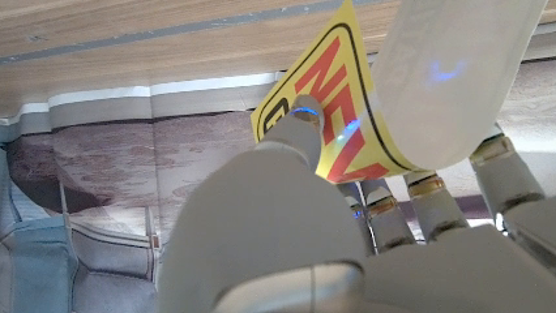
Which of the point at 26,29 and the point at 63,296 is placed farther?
the point at 63,296

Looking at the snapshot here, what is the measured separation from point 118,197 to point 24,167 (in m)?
0.27

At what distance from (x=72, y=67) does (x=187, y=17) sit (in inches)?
9.36

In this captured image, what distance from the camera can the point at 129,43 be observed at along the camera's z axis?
15.13 inches

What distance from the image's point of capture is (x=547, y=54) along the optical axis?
327 mm

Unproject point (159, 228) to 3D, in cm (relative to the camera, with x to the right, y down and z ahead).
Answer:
(-21.2, 12.4, 56.8)

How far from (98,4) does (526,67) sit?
1.575 ft

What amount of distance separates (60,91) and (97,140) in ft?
0.32

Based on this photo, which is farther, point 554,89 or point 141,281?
point 141,281

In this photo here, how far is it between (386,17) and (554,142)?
25.9 centimetres

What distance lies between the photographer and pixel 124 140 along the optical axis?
566 mm

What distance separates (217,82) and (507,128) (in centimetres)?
44.9

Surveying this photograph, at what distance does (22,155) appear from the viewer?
68.8 centimetres

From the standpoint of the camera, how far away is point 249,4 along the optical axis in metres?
0.30

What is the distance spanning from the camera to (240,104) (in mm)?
525

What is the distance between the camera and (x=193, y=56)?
0.43m

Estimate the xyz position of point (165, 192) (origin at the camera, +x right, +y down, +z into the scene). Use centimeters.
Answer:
(-20.0, 6.2, 56.3)

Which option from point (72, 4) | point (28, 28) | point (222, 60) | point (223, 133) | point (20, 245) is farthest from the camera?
point (20, 245)

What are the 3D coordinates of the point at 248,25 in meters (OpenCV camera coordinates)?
(-0.030, -0.134, 0.341)

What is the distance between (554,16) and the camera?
1.052ft

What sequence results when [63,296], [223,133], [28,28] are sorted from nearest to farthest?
[28,28] < [223,133] < [63,296]

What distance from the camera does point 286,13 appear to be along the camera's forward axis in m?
0.32

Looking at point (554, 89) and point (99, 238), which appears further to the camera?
point (99, 238)
